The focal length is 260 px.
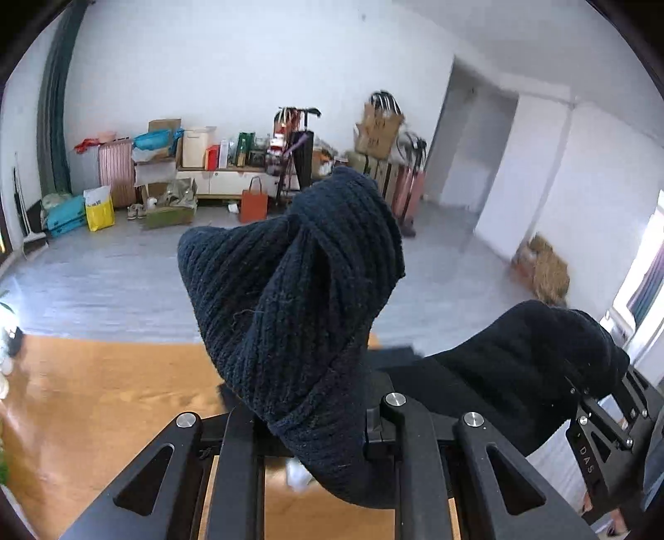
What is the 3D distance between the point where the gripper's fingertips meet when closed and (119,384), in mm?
557

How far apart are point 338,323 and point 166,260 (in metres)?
1.664

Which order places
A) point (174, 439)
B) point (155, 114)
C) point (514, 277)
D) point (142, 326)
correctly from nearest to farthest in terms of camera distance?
1. point (174, 439)
2. point (142, 326)
3. point (155, 114)
4. point (514, 277)

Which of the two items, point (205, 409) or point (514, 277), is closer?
point (205, 409)

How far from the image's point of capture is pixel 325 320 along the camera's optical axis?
6.4 centimetres

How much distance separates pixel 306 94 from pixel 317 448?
258.9 centimetres

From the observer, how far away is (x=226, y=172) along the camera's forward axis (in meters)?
1.866

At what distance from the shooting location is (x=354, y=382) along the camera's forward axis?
7.0 centimetres

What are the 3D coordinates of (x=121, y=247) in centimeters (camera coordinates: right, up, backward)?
(-145.2, 27.5, -136.9)

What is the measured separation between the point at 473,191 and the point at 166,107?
4.251 m

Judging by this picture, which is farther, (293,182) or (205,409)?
(293,182)

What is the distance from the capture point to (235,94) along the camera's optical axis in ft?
5.560

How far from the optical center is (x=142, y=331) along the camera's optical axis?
950 mm

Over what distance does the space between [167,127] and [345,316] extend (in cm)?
242.5

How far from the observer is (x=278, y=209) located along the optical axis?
6.778 feet

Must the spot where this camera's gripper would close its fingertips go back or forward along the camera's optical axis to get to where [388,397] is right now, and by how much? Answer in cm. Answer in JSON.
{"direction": "back", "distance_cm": 4.8}

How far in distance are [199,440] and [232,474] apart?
2.2 cm

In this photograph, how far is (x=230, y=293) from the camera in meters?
0.064

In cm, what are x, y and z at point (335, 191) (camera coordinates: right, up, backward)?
(0.2, 2.5, -6.4)

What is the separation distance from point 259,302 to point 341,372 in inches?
1.12

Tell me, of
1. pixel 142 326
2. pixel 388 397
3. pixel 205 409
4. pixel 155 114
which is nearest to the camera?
pixel 388 397

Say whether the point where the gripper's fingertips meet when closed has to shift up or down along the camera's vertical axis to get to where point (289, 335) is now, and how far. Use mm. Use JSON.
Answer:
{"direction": "up", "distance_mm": 23}

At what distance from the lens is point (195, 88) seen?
151.5 cm

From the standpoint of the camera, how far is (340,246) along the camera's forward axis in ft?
0.197

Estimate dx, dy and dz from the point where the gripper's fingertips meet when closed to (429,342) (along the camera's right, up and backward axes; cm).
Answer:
(55.2, -27.1, -116.2)

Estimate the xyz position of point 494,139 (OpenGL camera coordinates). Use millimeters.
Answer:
(2574, 2262, -2851)

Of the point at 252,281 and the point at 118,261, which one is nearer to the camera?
the point at 252,281
